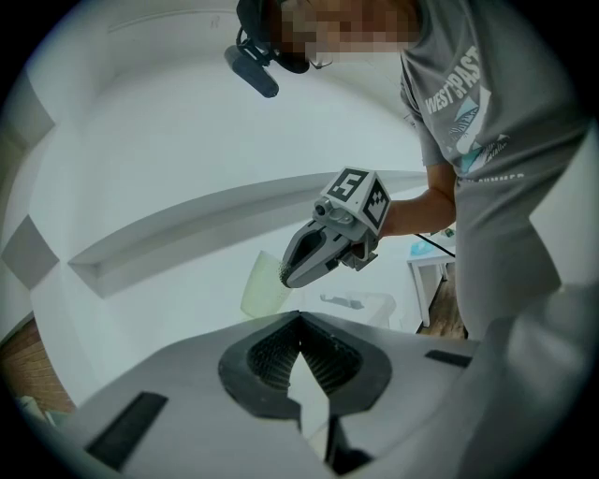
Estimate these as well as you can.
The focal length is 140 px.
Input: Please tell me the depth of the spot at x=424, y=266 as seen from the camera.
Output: 1007 mm
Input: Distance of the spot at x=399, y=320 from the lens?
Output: 913 mm
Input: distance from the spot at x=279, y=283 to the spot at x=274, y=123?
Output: 668 mm
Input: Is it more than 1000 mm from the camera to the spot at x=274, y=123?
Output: no
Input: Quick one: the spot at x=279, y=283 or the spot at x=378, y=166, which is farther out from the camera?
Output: the spot at x=378, y=166
